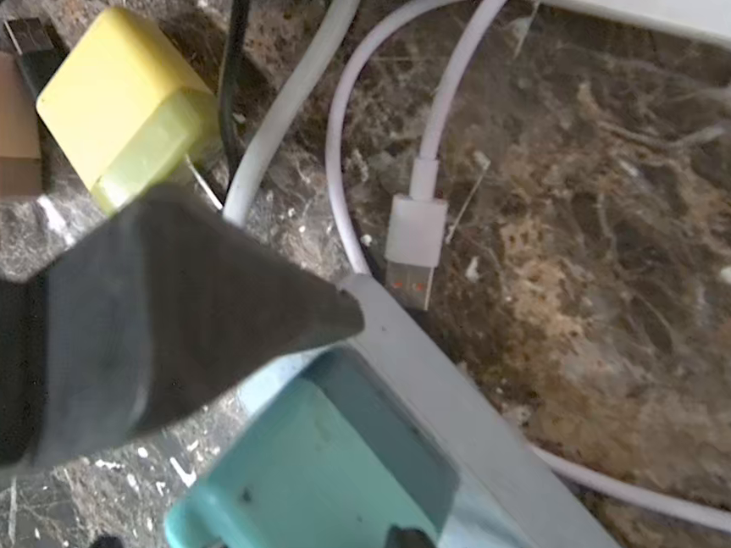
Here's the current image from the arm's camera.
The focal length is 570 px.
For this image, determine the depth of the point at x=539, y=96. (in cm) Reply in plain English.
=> The depth of the point at x=539, y=96 is 15.3 cm.
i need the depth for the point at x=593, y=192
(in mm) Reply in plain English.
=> Relative to the camera, the point at x=593, y=192 sits at a depth of 155 mm.
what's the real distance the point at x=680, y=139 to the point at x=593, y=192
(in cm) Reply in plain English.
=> As the crow flies, the point at x=680, y=139 to the point at x=593, y=192 is 2.1 cm.
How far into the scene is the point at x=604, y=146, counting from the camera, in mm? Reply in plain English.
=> The distance between the lens and the point at x=604, y=146 is 153 mm.
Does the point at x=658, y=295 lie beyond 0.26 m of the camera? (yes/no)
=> no
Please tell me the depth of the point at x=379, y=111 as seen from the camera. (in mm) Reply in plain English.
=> The camera is separated from the point at x=379, y=111 by 159 mm.
